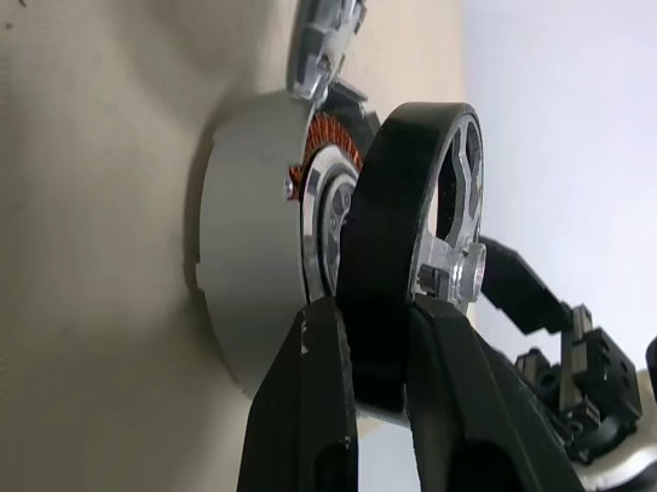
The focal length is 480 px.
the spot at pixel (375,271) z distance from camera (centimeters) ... 9.3
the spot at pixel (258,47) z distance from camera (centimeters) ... 13.9
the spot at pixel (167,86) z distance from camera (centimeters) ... 10.3
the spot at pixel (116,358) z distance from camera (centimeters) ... 8.9
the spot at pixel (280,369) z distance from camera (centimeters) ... 7.3
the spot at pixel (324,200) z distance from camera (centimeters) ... 11.7
